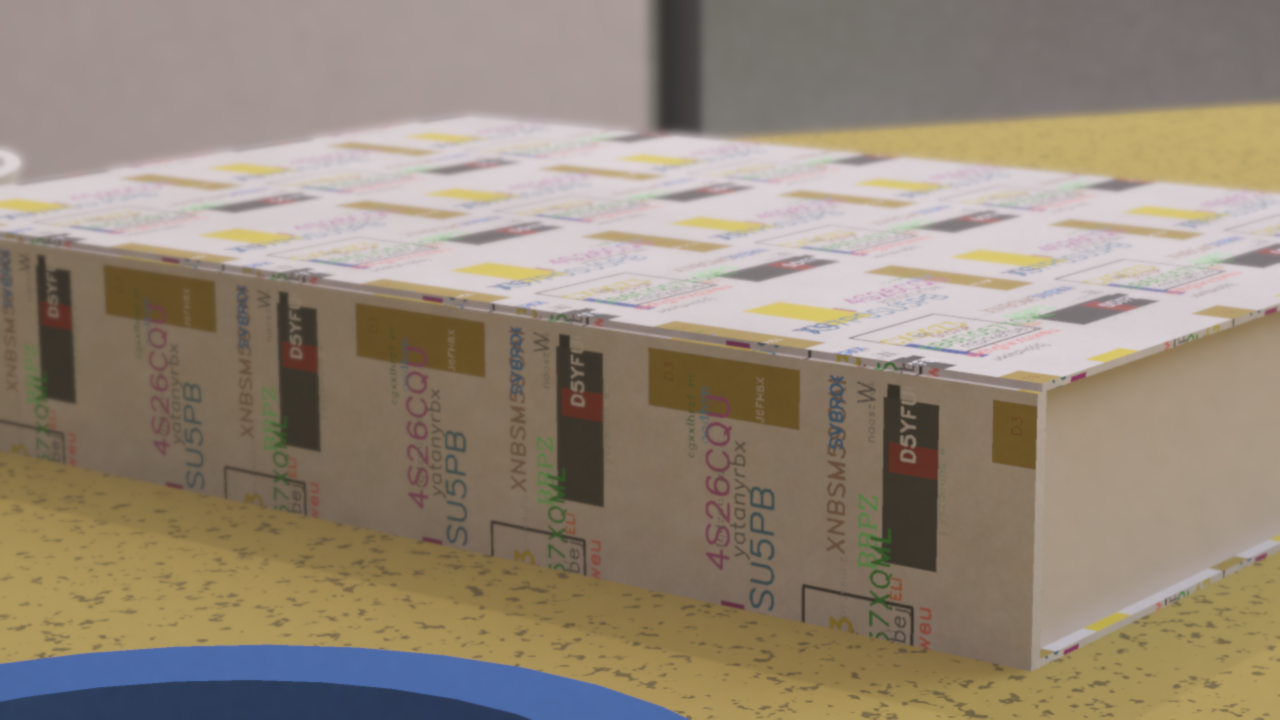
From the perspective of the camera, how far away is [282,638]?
1.169ft

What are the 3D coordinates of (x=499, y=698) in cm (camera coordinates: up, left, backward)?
(-3.0, 1.2, -25.8)

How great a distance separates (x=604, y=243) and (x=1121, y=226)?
3.11 inches

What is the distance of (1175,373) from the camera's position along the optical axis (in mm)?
366

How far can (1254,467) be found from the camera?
0.388 meters

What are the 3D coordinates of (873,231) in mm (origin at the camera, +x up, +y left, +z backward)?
(19, -35, -440)

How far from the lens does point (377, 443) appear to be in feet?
1.316

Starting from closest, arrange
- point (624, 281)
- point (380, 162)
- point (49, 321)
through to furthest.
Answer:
point (624, 281)
point (49, 321)
point (380, 162)

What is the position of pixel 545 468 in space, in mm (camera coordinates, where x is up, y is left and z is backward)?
(-14, 12, -383)

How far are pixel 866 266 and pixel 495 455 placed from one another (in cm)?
6.1

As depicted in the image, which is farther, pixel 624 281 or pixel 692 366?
pixel 624 281

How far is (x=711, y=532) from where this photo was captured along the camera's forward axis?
368mm

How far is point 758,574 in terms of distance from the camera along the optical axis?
1.196 feet

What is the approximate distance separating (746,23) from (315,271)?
4.516 feet

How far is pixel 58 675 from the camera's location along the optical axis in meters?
0.265

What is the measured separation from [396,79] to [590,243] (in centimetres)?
284.2

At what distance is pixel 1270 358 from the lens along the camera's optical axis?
0.388m

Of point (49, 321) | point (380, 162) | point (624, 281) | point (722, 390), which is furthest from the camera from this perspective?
point (380, 162)

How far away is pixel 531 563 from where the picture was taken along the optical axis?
388mm

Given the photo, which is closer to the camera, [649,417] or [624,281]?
[649,417]

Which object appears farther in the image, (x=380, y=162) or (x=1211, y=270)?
(x=380, y=162)

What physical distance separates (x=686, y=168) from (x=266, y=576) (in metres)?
0.148

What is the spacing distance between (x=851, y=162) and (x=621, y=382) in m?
0.149
